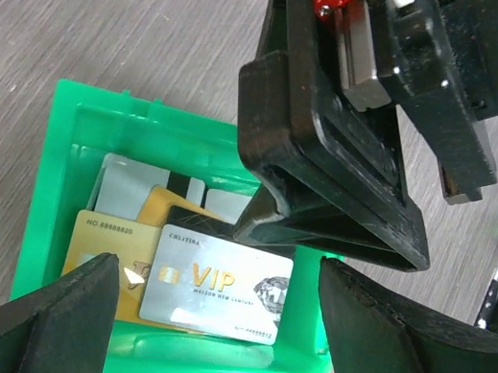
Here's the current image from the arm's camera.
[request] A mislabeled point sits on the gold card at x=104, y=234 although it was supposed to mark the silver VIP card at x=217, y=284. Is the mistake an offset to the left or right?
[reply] Left
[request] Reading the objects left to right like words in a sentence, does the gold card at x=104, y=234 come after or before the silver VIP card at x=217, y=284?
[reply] Before
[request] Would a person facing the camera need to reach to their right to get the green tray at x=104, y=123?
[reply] Yes
